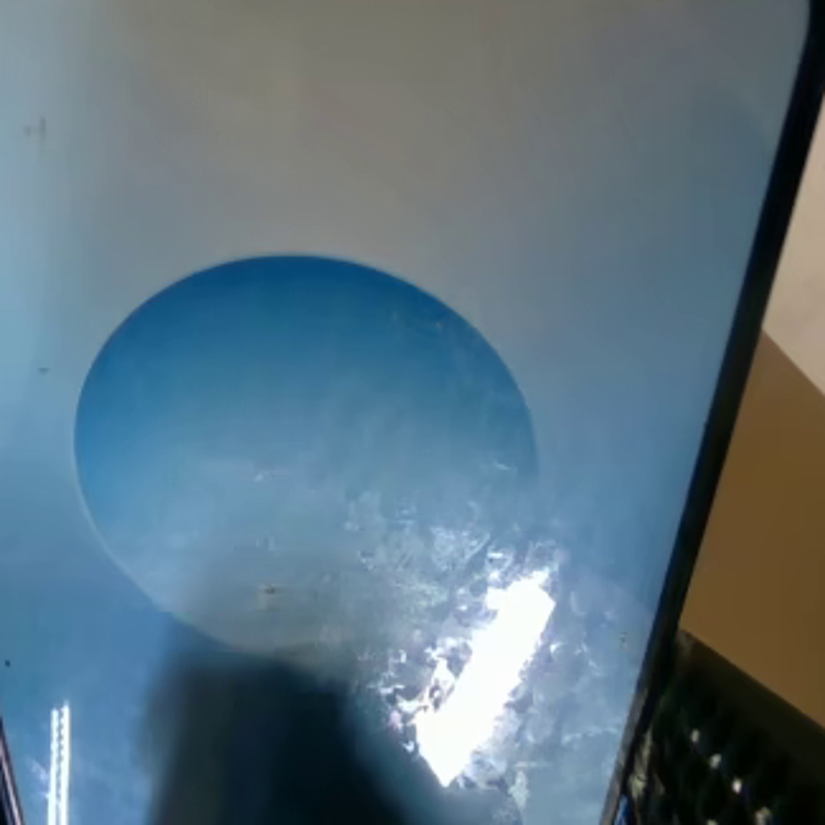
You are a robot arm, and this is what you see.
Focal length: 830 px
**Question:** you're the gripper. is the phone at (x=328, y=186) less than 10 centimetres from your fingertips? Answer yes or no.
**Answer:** Yes

